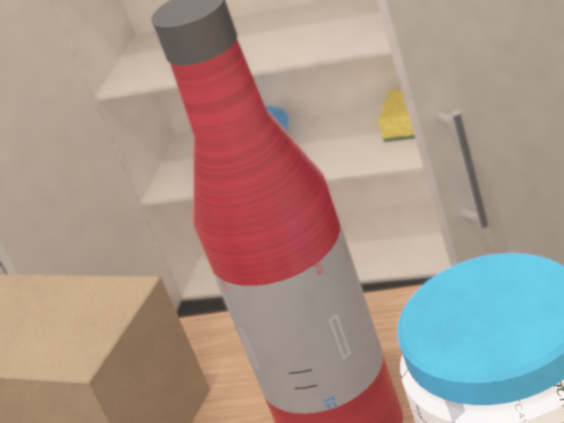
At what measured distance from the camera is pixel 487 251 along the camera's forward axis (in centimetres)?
153.1

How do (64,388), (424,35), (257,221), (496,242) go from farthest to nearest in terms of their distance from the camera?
1. (496,242)
2. (424,35)
3. (64,388)
4. (257,221)

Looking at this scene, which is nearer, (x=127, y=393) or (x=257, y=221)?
(x=257, y=221)

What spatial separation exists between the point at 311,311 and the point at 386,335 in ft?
0.430

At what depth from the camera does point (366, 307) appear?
1.828ft

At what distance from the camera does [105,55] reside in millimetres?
1926

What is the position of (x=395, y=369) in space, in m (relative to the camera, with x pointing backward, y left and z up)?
(-0.626, -0.057, -0.080)

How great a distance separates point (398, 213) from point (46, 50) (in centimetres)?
68.0

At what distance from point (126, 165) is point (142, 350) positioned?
1.373m

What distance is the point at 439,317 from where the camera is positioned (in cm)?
46.5

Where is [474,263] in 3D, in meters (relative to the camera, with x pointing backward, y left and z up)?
(-0.485, -0.076, -0.021)

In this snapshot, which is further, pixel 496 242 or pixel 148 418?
pixel 496 242

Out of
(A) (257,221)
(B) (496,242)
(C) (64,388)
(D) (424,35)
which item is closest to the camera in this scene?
(A) (257,221)

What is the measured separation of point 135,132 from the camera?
6.544 feet

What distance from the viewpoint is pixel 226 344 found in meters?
0.684

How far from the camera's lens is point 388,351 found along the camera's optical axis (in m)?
0.639

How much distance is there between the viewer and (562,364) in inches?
17.13

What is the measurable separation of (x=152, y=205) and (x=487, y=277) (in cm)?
157.7

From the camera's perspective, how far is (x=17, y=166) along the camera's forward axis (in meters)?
1.628

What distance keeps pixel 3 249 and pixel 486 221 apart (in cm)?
60.6

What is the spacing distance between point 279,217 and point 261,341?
0.216 feet

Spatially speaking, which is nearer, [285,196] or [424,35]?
[285,196]

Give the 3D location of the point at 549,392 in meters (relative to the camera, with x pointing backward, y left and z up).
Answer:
(-0.439, -0.095, -0.064)
